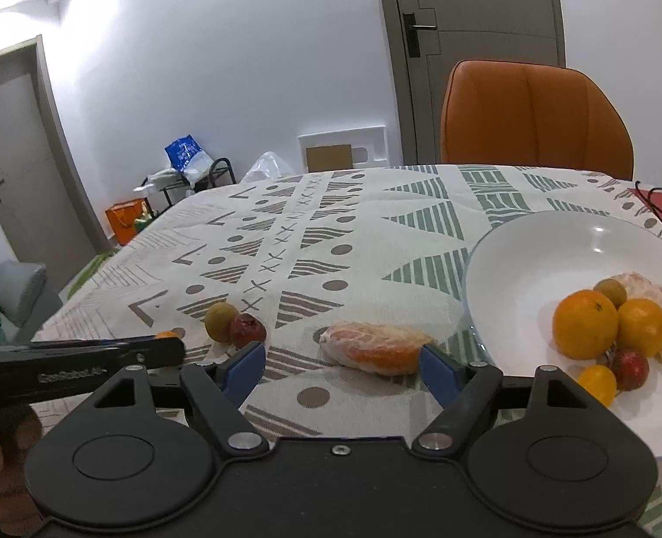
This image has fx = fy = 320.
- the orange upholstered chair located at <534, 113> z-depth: 21.5 in
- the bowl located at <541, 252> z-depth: 7.9 in
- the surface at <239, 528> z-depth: 1.4 in
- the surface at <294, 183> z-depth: 17.8 in
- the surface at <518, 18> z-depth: 38.6 in
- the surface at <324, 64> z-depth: 54.2 in
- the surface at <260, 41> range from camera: 53.2 in
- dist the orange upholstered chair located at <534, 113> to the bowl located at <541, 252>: 21.9 in
